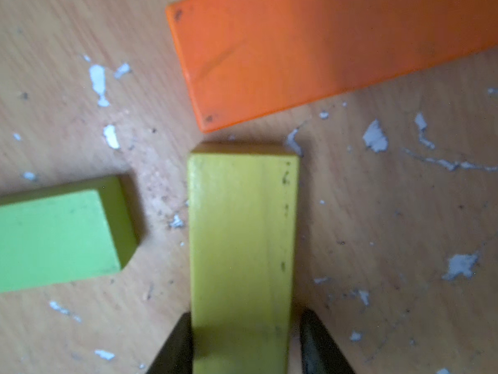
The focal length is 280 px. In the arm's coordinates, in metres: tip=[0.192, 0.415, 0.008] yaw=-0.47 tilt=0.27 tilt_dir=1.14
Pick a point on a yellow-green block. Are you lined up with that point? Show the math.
Yellow-green block: at (51, 235)
Spot straight below the gripper: (239, 328)
Error right in the picture ≈ -0.054 m
Error up in the picture ≈ 0.035 m
Picture right, in the arm's axes = (cos(yaw), sin(yaw)) = (cos(-0.47), sin(-0.47)) = (0.892, -0.453)
Picture up, in the arm's axes = (-sin(yaw), cos(yaw)) = (0.453, 0.892)
Move = error right × picture right + error up × picture up = -0.054 × (0.892, -0.453) + 0.035 × (0.453, 0.892) = (-0.032, 0.056) m
New position = tip + move = (0.192, 0.415) + (-0.032, 0.056) = (0.160, 0.471) m
Distance to move = √((-0.032)² + 0.056²) = 0.064 m
Lined up (within 0.02 m)? 0.064 ≥ 0.02, so no
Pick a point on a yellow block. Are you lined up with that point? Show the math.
Yellow block: at (250, 283)
Spot straight below the gripper: (239, 328)
Error right in the picture ≈ 0.003 m
Error up in the picture ≈ 0.024 m
Picture right, in the arm's axes = (cos(yaw), sin(yaw)) = (cos(-0.47), sin(-0.47)) = (0.892, -0.453)
Picture up, in the arm's axes = (-sin(yaw), cos(yaw)) = (0.453, 0.892)
Move = error right × picture right + error up × picture up = 0.003 × (0.892, -0.453) + 0.024 × (0.453, 0.892) = (0.014, 0.020) m
New position = tip + move = (0.192, 0.415) + (0.014, 0.020) = (0.206, 0.435) m
Distance to move = √(0.014² + 0.020²) = 0.024 m
Lined up (within 0.02 m)? 0.024 ≥ 0.02, so no
